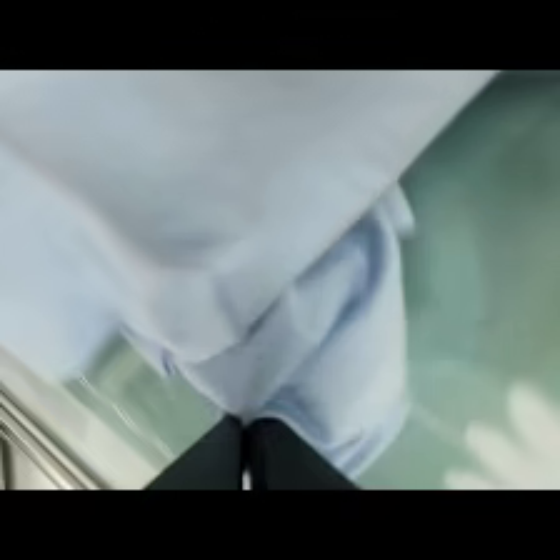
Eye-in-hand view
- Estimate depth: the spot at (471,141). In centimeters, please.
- 15.5 cm
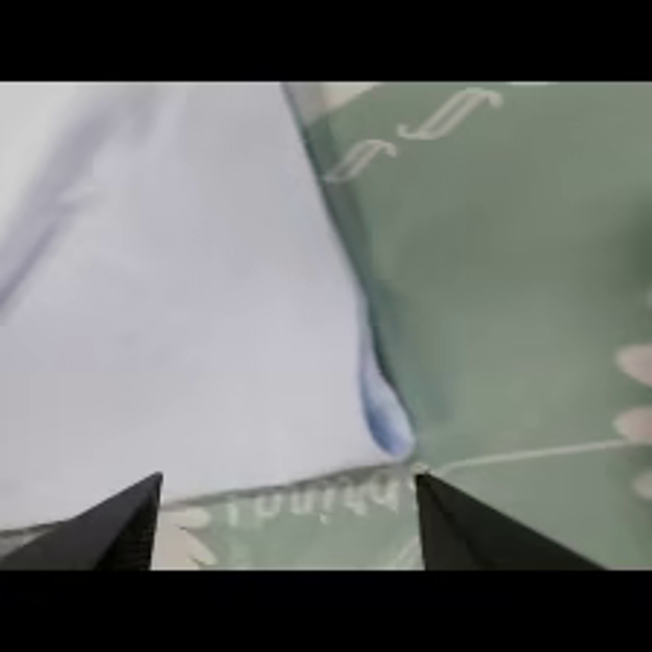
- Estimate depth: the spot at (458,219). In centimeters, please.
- 22.3 cm
